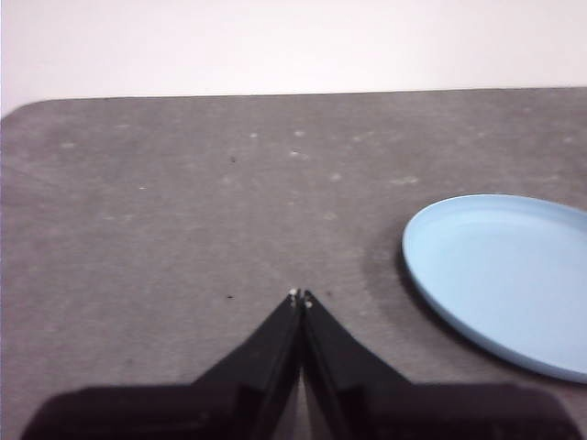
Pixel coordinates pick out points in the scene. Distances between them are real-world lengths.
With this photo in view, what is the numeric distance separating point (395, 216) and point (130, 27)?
544mm

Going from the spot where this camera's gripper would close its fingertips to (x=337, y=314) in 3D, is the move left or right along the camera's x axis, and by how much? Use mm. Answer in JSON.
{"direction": "right", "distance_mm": 26}

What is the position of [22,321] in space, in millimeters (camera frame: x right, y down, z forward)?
(-188, 68, 282)

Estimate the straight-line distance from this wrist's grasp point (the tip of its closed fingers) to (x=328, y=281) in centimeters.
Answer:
19.3

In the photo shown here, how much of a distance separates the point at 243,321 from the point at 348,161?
0.944 feet

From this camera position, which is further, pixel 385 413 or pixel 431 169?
pixel 431 169

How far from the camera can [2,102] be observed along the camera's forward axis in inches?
27.37

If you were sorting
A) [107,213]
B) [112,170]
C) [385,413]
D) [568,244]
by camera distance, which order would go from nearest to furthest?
[385,413], [568,244], [107,213], [112,170]

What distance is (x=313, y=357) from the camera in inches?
3.82

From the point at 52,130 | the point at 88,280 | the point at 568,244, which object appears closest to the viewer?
the point at 88,280

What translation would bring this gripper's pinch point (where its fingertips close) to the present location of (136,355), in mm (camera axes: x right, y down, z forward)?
(-102, 57, 128)

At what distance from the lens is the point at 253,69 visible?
729mm

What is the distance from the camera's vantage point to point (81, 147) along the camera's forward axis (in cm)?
53.4

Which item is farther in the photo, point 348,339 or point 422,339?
point 422,339

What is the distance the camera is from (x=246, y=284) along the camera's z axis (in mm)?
319

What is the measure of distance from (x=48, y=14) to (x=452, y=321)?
725 mm

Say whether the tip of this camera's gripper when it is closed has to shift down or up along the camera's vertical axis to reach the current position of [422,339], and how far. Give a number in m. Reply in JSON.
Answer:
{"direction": "down", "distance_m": 0.052}

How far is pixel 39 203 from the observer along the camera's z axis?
0.411m

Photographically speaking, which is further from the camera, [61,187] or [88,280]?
[61,187]

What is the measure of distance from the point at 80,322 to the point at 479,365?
0.856ft

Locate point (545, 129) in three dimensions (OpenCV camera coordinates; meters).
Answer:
(0.363, -0.136, 0.622)

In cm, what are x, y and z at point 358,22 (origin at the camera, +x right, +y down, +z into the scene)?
(9.8, -33.8, 71.2)

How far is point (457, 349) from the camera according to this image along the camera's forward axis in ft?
0.884

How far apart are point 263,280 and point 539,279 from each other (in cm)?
21.3

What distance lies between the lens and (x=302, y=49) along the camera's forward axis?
724 millimetres

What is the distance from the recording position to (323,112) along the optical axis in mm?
673

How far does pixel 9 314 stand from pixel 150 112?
0.441 metres
